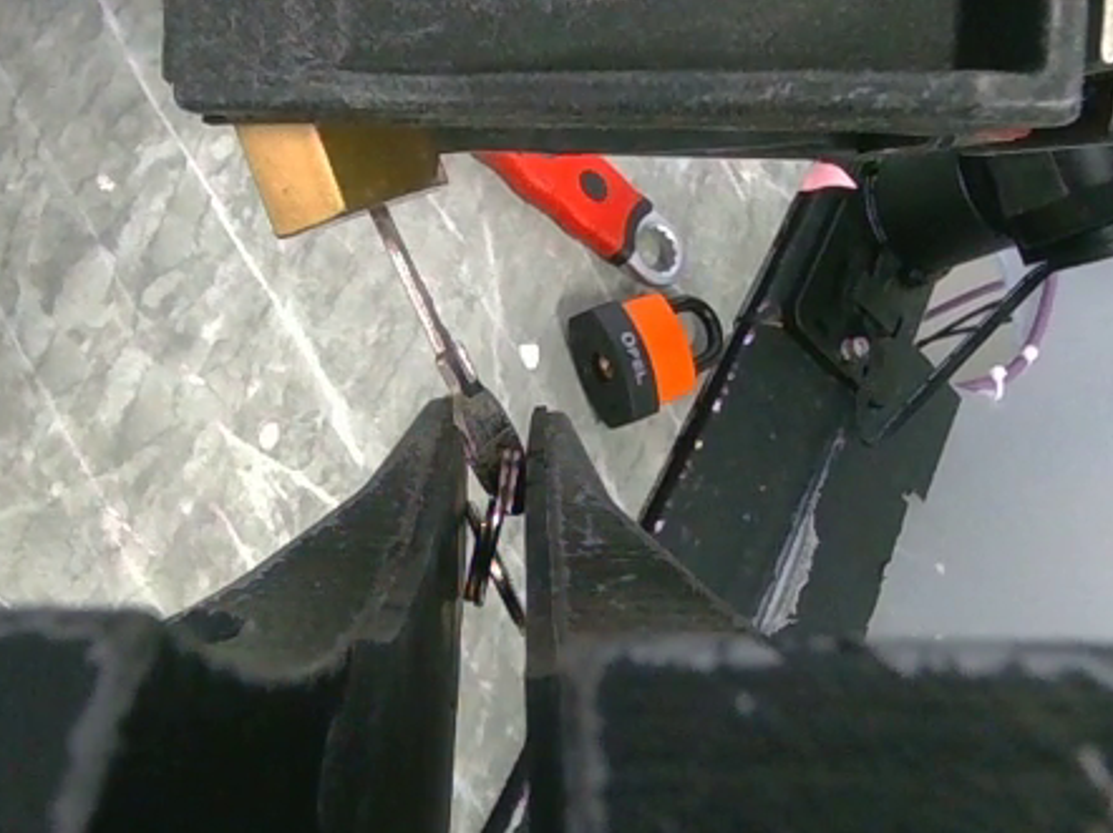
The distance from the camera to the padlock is 40.8 cm.
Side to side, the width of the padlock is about 4.1 cm.
